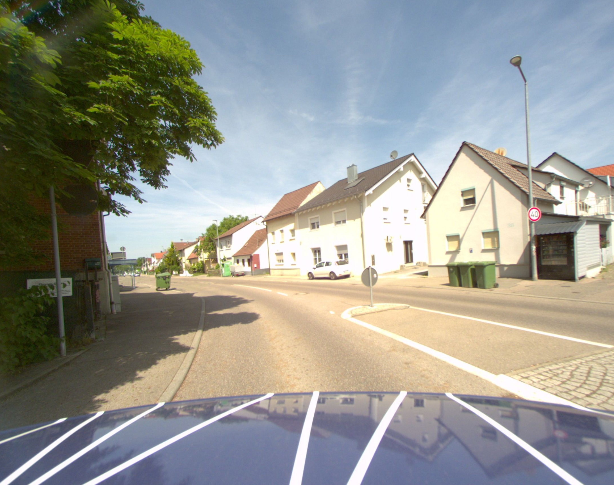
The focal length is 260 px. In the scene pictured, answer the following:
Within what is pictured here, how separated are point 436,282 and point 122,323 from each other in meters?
13.9

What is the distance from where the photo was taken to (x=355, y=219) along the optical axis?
63.6 ft

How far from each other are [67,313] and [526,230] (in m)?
16.0

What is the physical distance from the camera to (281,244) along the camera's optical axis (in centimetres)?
2805

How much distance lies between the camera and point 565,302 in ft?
23.5

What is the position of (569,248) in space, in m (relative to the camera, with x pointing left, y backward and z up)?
(-10.16, -9.61, -0.22)

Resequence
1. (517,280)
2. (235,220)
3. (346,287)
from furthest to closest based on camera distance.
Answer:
(235,220) → (346,287) → (517,280)

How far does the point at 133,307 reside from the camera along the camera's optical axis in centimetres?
1268

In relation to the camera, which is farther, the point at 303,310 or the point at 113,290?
the point at 113,290

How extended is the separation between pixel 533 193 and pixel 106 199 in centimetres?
1601

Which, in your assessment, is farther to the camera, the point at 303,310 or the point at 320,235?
the point at 320,235

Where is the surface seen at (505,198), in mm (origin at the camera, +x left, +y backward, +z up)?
(-9423, -12036, 2044)

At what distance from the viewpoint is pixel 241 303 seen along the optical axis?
11.5m

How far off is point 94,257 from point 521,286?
15.8 meters

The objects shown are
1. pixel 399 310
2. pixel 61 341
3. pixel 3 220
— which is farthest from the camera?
pixel 399 310

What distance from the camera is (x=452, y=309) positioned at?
761 centimetres

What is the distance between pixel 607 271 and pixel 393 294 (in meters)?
9.85

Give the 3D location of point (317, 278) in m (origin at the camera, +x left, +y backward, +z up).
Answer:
(-0.98, -22.01, -3.13)

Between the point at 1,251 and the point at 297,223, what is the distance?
2152cm

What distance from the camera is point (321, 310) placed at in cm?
874

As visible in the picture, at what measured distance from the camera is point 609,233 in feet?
42.3

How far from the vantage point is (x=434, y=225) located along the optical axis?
1502 cm

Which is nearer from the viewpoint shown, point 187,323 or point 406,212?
point 187,323
